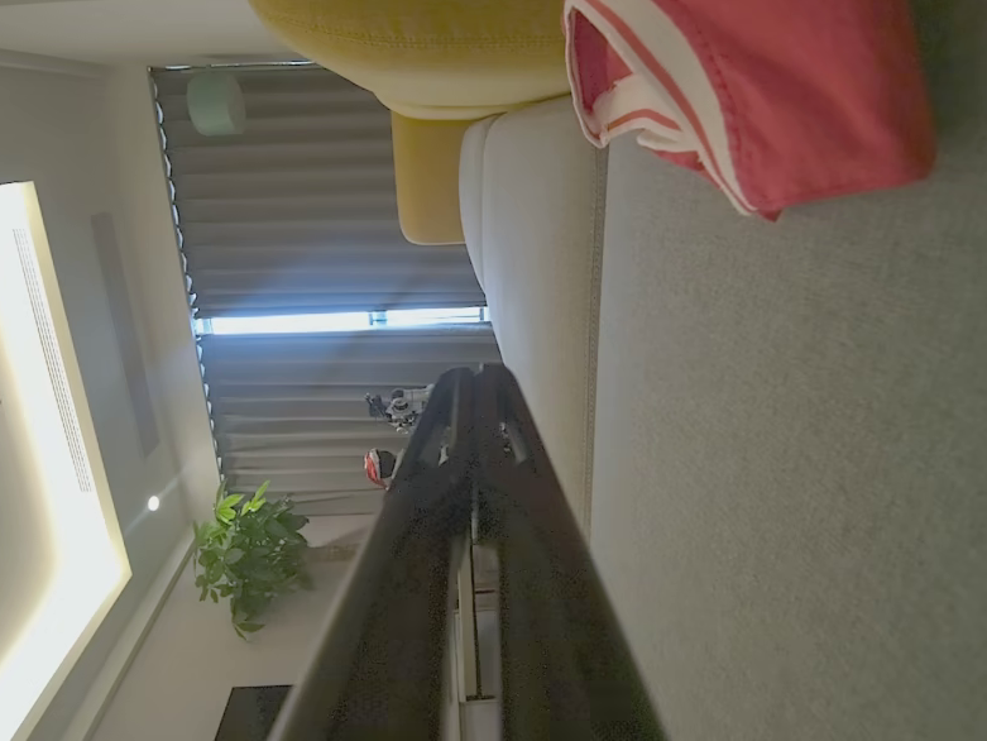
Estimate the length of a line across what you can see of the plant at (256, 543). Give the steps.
Actual size ≈ 71.4 cm
Opposite edges: (200, 591), (294, 512)
Size in the image = √((294 - 200)² + (591 - 512)²) = 123 px
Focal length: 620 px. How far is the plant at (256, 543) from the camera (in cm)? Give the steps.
Distance = focal length × actual size / size in the image = 620 × 71.4 / 123 = 359.9 cm
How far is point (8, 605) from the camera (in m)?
2.843
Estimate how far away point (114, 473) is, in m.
3.573
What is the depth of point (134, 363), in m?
3.836
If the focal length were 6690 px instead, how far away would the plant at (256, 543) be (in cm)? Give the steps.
Distance = focal length × actual size / size in the image = 6690 × 71.4 / 123 = 3883.5 cm
